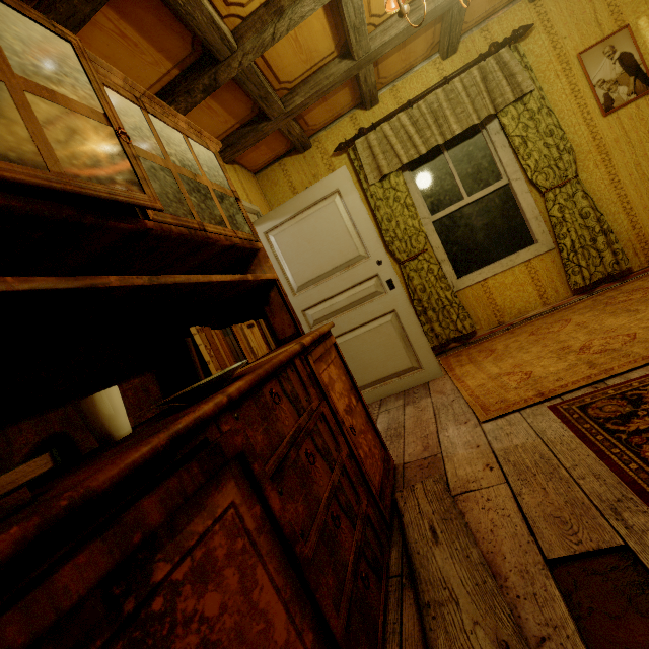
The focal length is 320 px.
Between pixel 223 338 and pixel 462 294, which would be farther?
pixel 462 294

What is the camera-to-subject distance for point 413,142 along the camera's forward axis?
11.0ft

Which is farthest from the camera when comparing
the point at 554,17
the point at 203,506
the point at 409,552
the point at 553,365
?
the point at 554,17

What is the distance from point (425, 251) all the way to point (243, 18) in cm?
250

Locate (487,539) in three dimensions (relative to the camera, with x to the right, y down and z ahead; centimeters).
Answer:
(61, 80, 121)

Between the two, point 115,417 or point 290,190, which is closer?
point 115,417

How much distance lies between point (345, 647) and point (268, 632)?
0.23 metres

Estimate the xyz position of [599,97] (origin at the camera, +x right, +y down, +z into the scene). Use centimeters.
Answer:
(259, -213, 305)

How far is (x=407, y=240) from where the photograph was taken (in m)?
3.57

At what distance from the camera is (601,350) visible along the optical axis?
212cm

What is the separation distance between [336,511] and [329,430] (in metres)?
0.29

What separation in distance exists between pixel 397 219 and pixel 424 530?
3026mm

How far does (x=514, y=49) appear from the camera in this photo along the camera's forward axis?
3051 mm

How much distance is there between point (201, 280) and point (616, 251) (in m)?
3.81

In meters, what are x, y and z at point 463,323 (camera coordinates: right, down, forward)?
(1.52, -0.01, 3.54)

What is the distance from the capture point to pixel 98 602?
0.41m

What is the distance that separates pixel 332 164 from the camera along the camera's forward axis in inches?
147

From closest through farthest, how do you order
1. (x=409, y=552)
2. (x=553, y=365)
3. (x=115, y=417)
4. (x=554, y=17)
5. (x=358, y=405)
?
(x=115, y=417), (x=409, y=552), (x=358, y=405), (x=553, y=365), (x=554, y=17)

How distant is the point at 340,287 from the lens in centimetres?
307

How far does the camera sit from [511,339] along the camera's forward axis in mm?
3107

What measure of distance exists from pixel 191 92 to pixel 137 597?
2773mm

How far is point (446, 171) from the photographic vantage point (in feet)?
11.7

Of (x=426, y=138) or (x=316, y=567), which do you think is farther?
(x=426, y=138)
